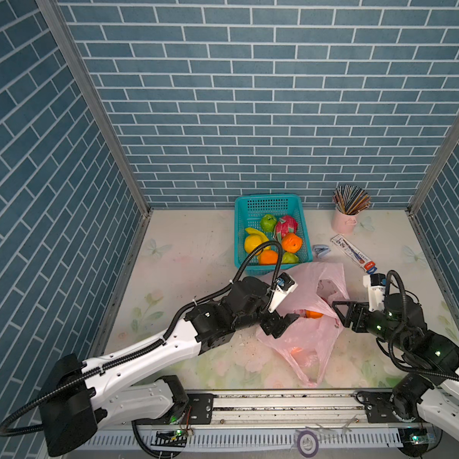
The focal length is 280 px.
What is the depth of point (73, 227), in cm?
80.4
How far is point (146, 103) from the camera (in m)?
0.916
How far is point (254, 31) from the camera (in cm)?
75.9
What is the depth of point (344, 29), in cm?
75.5
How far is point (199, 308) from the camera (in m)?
0.574
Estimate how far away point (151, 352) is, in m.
0.469
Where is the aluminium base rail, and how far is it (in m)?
(256, 412), 0.759 m
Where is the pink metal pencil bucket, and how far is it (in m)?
(342, 223), 1.101 m
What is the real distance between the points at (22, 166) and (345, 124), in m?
0.913
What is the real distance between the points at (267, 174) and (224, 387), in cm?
76.5
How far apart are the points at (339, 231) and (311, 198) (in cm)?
19.1
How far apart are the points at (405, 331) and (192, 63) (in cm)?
89.2
